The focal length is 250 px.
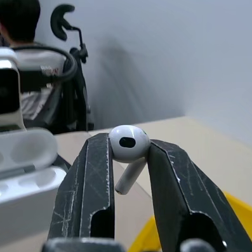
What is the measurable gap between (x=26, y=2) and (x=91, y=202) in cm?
106.0

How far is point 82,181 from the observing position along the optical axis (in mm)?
65

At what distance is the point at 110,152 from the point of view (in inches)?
3.24

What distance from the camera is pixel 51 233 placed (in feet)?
0.18

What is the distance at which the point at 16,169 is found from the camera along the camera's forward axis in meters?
0.15

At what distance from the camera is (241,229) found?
0.06 metres

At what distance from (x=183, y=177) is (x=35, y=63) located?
167 mm

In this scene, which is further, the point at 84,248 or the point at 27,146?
the point at 27,146

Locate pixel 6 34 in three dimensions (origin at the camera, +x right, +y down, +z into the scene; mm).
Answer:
(-468, -359, 955)

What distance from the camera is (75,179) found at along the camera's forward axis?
0.07m

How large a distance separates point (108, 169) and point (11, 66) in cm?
12.6

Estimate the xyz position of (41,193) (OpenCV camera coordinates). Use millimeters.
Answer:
(-45, 36, 131)

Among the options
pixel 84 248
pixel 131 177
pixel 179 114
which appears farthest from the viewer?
pixel 179 114

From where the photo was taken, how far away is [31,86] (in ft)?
0.62

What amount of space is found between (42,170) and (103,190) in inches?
4.23

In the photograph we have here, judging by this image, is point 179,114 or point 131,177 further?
point 179,114

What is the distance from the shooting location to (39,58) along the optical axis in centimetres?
20.6
